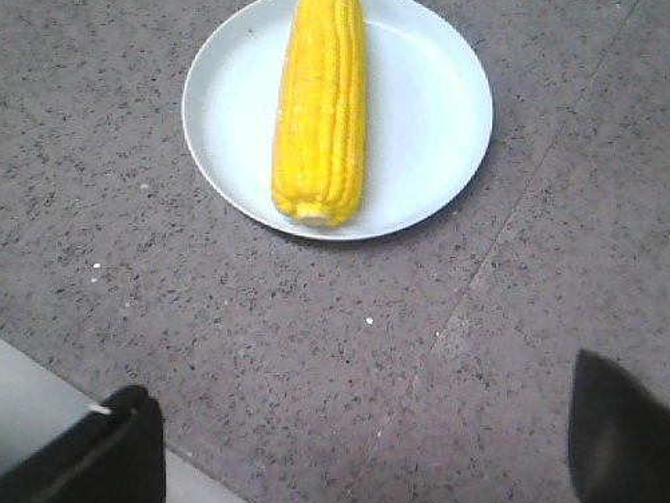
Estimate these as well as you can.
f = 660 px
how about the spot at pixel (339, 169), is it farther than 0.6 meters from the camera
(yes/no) no
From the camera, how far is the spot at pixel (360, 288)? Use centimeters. About 36.5 centimeters.
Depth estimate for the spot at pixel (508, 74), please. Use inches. Looks like 16.8 inches.
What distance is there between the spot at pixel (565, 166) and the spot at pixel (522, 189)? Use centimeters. It comes to 3.3 centimeters.
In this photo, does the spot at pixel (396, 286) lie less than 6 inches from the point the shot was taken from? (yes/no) no
